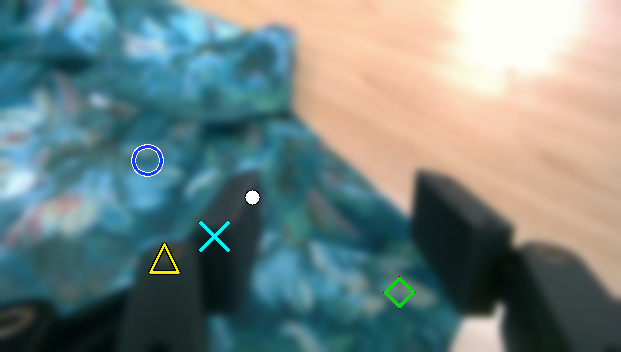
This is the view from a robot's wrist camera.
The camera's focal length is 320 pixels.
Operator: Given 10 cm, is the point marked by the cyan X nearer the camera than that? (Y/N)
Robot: Y
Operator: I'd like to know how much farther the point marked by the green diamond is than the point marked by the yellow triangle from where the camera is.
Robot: 4.6 cm
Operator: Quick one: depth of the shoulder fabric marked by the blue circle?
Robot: 14.0 cm
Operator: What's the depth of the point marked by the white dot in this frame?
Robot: 8.9 cm
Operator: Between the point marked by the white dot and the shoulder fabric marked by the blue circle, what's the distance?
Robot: 7.6 cm
